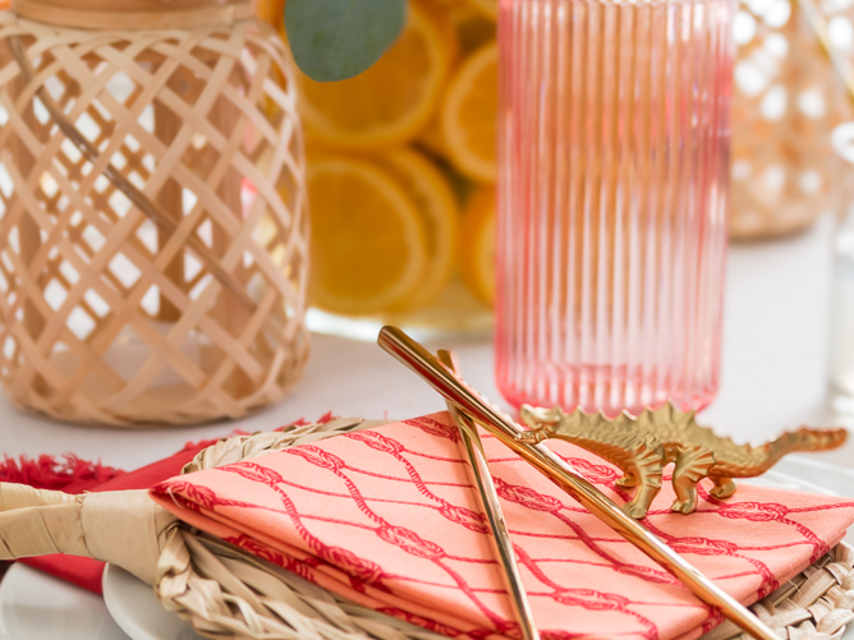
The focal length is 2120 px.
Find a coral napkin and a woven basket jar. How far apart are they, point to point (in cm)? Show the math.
Coral napkin: at (446, 555), depth ≈ 54.7 cm
Woven basket jar: at (770, 41), depth ≈ 101.6 cm
Difference in the image plane ≈ 20.7 cm
Depth difference = 101.6 − 54.7 = 46.9 cm
Total distance = √(difference in the image plane² + depth difference²) = √(20.7² + 46.9²) = 51.3 cm
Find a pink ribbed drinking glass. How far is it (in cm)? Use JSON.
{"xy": [613, 188], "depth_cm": 75.9}
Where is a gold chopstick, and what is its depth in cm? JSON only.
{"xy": [570, 484], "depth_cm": 58.2}
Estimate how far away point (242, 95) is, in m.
0.751
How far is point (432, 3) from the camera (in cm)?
83.3
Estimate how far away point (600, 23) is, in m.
0.746
